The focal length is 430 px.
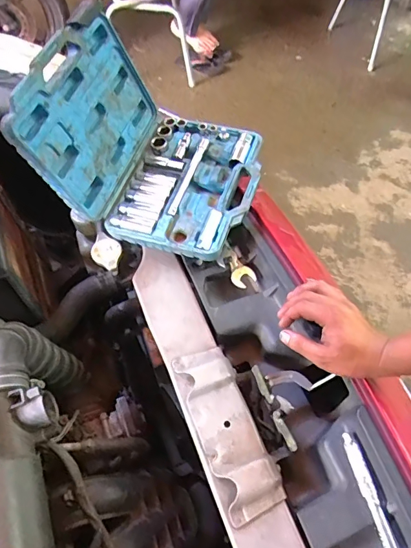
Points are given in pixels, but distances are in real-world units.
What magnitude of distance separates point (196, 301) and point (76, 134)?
273 mm

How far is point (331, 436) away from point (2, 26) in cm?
194.2

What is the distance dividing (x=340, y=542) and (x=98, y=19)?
2.289 feet

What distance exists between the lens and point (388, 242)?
5.275ft

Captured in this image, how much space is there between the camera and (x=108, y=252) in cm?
61.7

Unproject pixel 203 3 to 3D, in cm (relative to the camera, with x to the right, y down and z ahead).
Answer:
(-0.6, -107.3, 172.0)

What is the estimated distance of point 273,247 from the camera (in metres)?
0.615

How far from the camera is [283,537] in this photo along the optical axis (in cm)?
43.7

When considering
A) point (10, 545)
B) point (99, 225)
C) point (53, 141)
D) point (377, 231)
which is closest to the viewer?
point (10, 545)

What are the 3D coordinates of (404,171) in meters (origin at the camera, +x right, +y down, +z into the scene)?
(0.840, -0.432, 1.773)

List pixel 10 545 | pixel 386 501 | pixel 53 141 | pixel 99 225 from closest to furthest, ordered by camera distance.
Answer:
pixel 10 545 < pixel 386 501 < pixel 53 141 < pixel 99 225

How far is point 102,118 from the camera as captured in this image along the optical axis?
24.10 inches

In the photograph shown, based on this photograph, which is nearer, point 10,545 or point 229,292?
point 10,545

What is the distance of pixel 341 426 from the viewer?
0.508 m

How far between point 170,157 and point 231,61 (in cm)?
158.1

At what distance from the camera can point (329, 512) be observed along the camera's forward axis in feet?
1.490

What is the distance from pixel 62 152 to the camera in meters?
0.567

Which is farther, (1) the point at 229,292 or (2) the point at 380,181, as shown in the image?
(2) the point at 380,181

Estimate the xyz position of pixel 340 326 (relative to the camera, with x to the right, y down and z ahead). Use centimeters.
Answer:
(15.6, 6.0, 48.6)

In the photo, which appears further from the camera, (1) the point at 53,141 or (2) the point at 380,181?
(2) the point at 380,181

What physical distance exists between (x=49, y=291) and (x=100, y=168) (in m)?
0.269

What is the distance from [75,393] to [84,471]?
117mm

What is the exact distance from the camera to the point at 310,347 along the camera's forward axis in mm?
498
